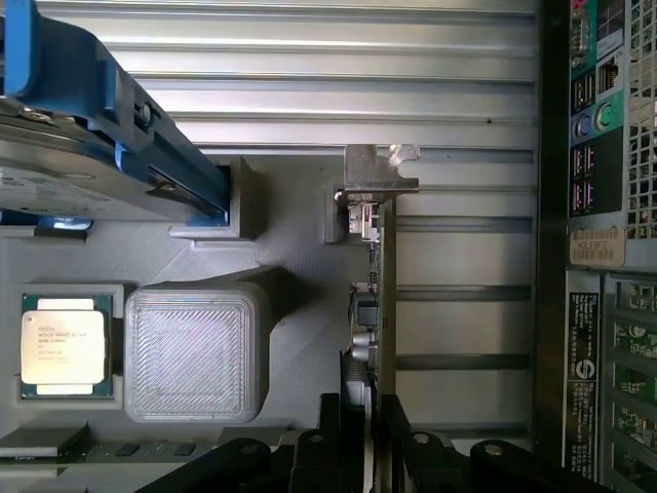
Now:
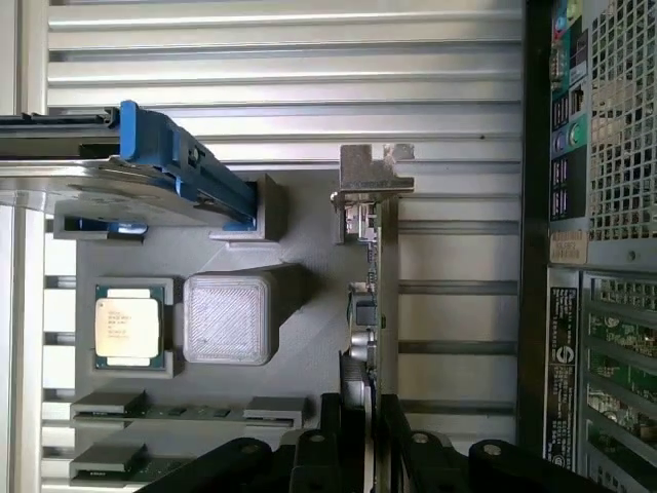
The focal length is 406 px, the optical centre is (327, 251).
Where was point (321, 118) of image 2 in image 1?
[305, 95]
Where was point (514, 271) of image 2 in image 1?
[526, 274]
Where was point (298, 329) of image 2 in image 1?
[281, 343]
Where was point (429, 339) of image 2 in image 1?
[430, 353]
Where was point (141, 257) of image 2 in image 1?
[82, 259]
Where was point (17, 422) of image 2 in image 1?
out of view
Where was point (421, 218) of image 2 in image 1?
[420, 213]
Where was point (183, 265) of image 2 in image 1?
[137, 269]
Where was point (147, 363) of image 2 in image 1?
[89, 390]
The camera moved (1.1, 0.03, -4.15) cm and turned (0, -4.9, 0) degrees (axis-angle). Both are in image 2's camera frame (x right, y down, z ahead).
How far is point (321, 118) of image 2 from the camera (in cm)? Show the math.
Match in image 1: (305, 95)
Lens distortion: small
With the camera's turn undone = (305, 95) rotated by (0, 4.9, 0) degrees = (340, 95)
Shift in y = 95 - 118 = -23 px
Pixels from centre = 95 - 251 = -156 px
Depth = (focal length * move down - pixels from centre * move ahead) / shift = (406 * 0.03 - (-156) * (-4.15)) / (-23) = (12.18 - 647.4) / (-23) = -635.22 / (-23) = 27.6 cm
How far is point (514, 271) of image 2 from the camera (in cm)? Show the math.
Match in image 1: (526, 274)
Lens distortion: small
With the camera's turn undone = (526, 274) rotated by (0, 4.9, 0) degrees = (571, 275)
Shift in x = 571 - 514 = 57 px
Pixels from centre = 571 - 327 = 244 px
Depth = (focal length * move right - pixels from centre * move ahead) / shift = (406 * 1.1 - 244 * (-4.15)) / 57 = (446.6 - (-1012.6)) / 57 = 1459.2 / 57 = 25.6 cm
